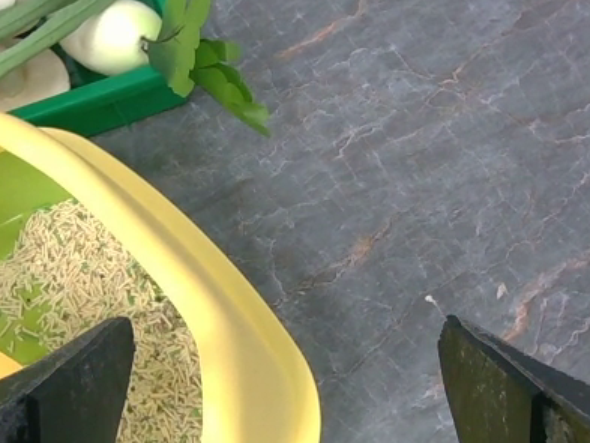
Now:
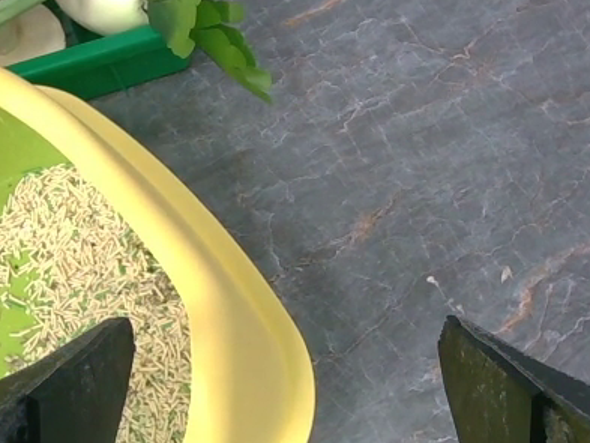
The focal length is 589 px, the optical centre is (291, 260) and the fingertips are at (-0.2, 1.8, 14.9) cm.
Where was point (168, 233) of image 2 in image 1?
[172, 262]
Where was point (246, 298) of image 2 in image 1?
[250, 322]
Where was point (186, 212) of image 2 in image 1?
[189, 241]
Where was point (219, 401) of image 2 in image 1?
[229, 421]
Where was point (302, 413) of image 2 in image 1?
[309, 433]
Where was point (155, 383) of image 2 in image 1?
[166, 409]
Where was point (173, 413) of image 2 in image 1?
[184, 437]
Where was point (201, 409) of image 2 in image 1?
[212, 429]
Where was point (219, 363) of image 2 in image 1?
[227, 384]
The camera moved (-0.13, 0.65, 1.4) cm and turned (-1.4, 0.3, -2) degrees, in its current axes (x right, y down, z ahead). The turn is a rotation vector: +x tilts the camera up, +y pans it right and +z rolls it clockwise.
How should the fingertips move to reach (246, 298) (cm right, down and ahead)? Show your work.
Match in image 1: (250, 322)
Lens distortion: small
Without the rotation = (250, 322) rotated by (1.4, -0.3, 2) degrees = (245, 306)
Disparity in y = 306 - 298 = 8 px, too small to triangulate
Estimated depth: about 27.4 cm
Right of the camera = (x - centre x) * depth / focal length = (246 - 291) * 27.4 / 589 = -2.1 cm
Down from the camera = (y - centre y) * depth / focal length = (298 - 260) * 27.4 / 589 = 1.8 cm
From the fingertips = (right, down, depth) - fingertips = (-2.1, 1.8, 27.4) - (-0.2, 1.8, 14.9) = (-1.9, 0.0, 12.5) cm
Between the fingers? no
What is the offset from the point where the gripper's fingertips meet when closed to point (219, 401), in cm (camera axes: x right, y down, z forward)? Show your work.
Match in image 1: (229, 421)
Lens distortion: small
Without the rotation = (229, 421) rotated by (1.4, -0.3, 2) degrees = (221, 403)
Disparity in x = 221 - 219 = 2 px, too small to triangulate
Estimated depth: about 21.5 cm
Right of the camera = (x - centre x) * depth / focal length = (219 - 291) * 21.5 / 589 = -2.6 cm
Down from the camera = (y - centre y) * depth / focal length = (401 - 260) * 21.5 / 589 = 5.1 cm
From the fingertips = (right, down, depth) - fingertips = (-2.6, 5.1, 21.5) - (-0.2, 1.8, 14.9) = (-2.4, 3.3, 6.6) cm
Between the fingers? no
